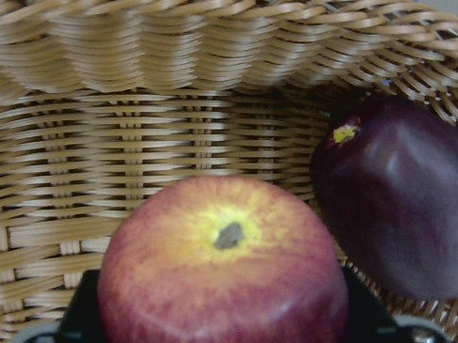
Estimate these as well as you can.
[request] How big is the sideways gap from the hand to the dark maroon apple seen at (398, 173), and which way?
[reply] Right 77 mm
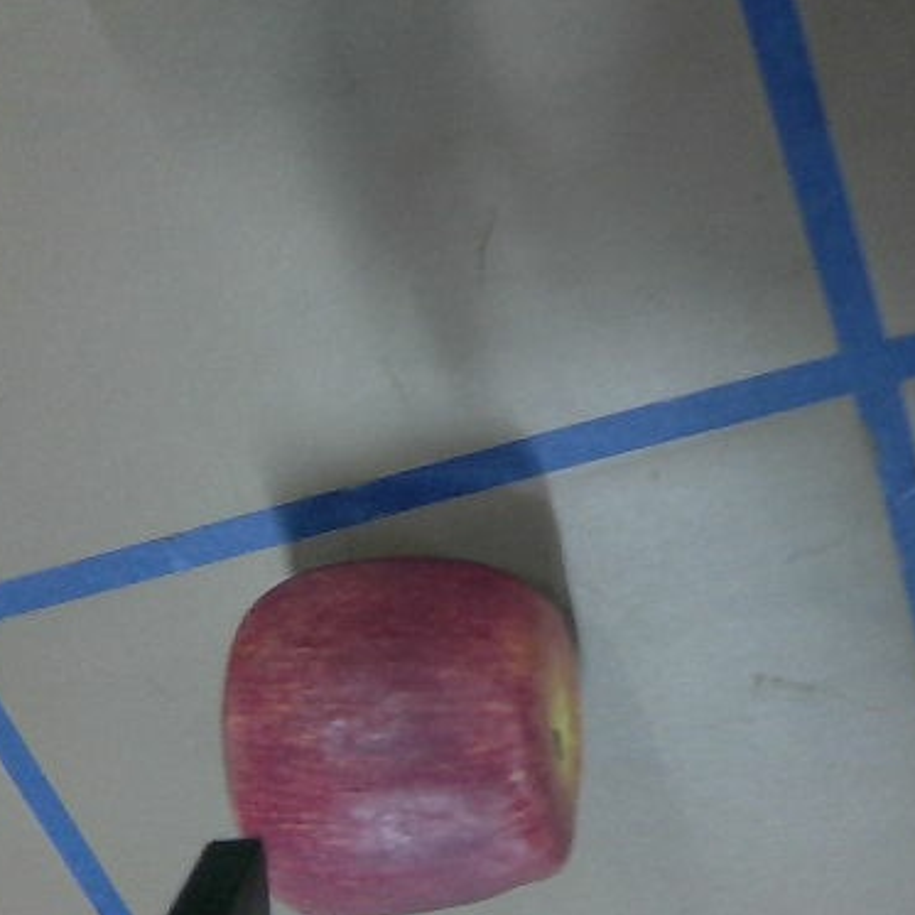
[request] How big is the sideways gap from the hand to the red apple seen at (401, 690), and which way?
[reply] Left 35 mm
